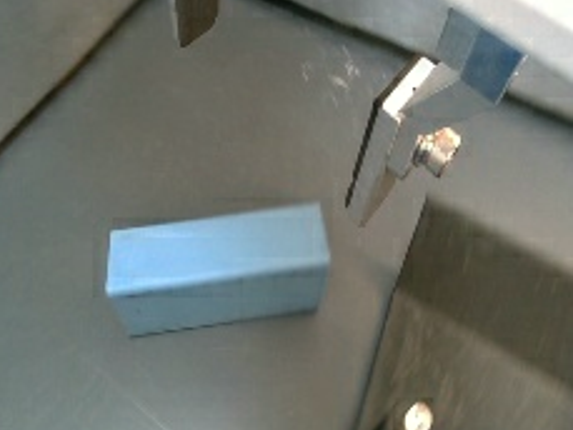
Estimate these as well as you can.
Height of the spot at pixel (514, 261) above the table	33mm.
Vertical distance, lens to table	196mm.
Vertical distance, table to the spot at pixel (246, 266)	40mm.
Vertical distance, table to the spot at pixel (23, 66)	23mm.
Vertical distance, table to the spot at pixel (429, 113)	123mm.
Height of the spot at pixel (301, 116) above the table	0mm.
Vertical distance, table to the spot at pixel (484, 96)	132mm.
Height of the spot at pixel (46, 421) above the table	0mm.
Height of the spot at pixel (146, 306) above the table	27mm.
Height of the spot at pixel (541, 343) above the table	16mm.
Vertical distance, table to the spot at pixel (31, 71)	19mm.
